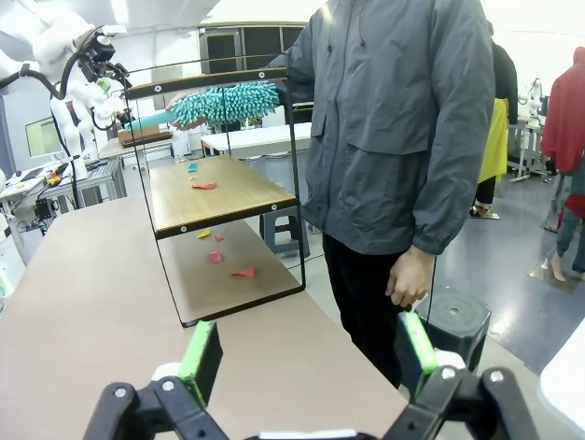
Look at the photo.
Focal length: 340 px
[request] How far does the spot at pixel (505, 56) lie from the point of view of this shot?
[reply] 2114 mm
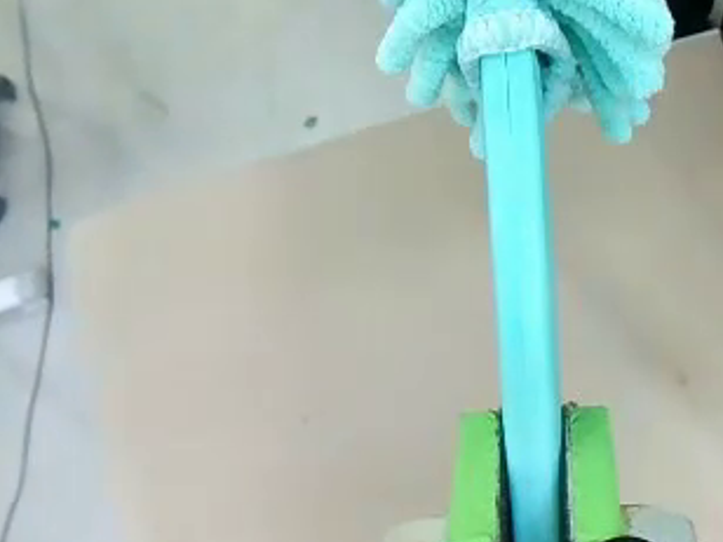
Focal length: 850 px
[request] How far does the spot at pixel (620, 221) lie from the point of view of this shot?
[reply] 411 mm
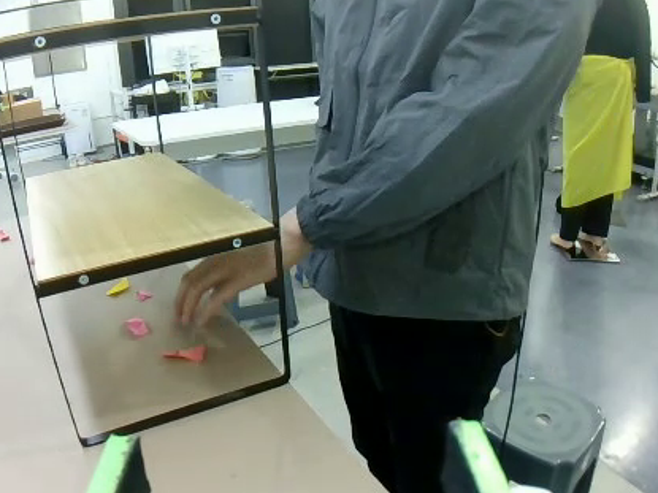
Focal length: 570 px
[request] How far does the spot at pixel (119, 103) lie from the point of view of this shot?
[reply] 5631 mm
